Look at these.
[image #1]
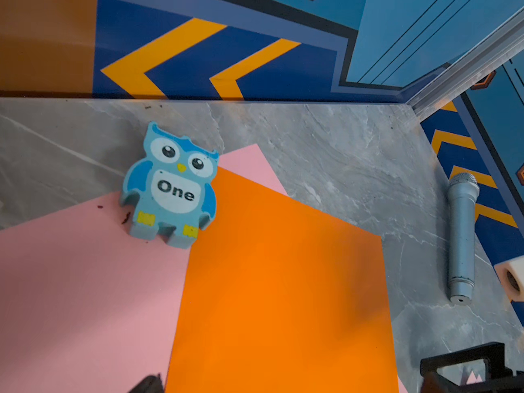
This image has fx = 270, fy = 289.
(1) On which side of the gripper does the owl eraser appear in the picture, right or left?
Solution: left
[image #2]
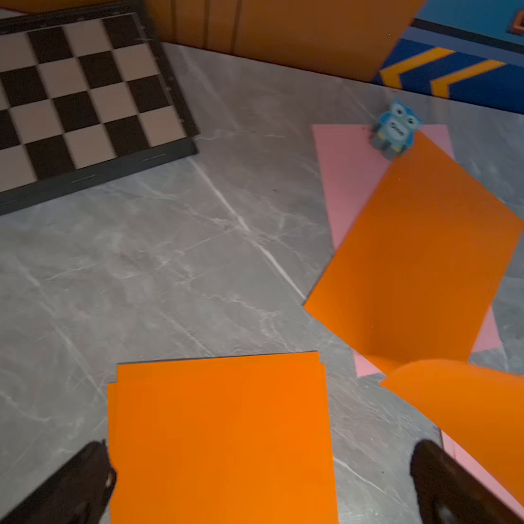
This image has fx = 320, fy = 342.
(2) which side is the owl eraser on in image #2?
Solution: right
